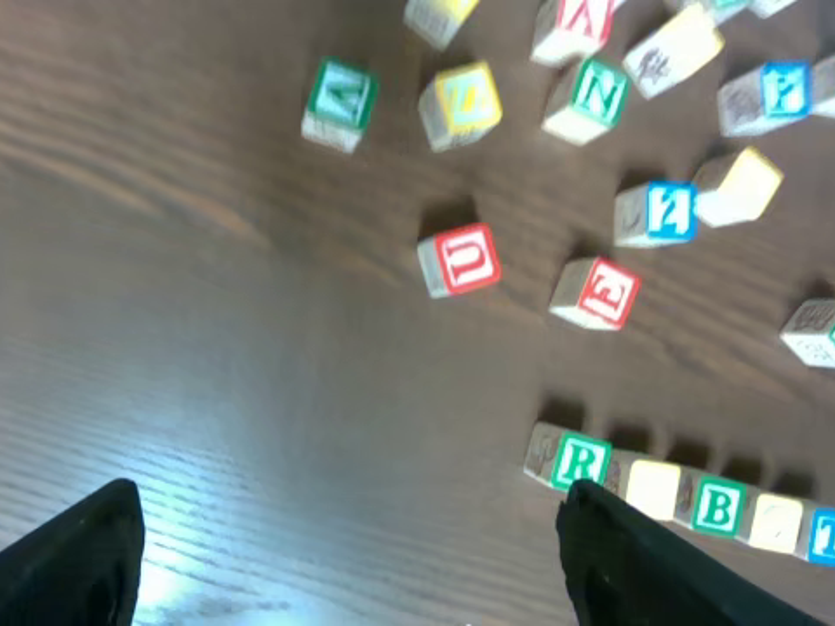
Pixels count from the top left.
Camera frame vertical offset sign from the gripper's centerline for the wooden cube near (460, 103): up
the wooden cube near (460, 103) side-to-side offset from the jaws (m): 0.057 to the right
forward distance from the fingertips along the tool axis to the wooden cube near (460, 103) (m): 0.233
